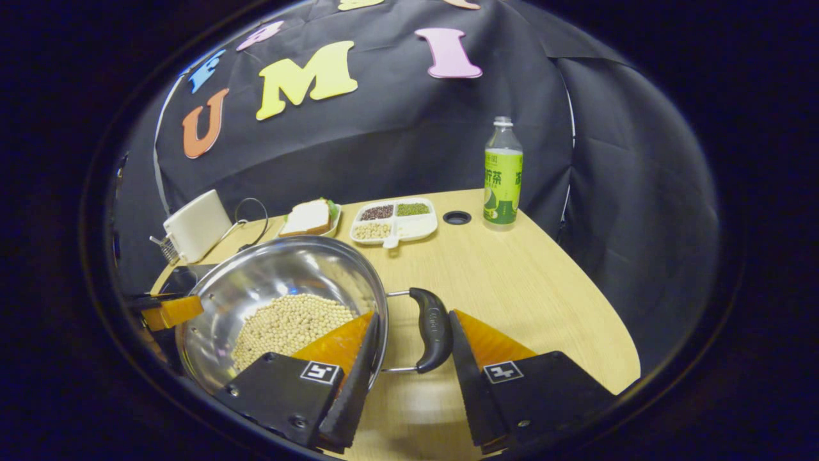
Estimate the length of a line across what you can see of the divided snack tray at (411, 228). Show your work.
Physical span ≈ 16.7 cm
Edge pixels: (351, 228), (436, 218)
Span in the image = √((436 − 351)² + (228 − 218)²) = 86 px
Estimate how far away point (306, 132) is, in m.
0.502
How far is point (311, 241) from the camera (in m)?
0.229
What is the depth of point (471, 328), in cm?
11.2
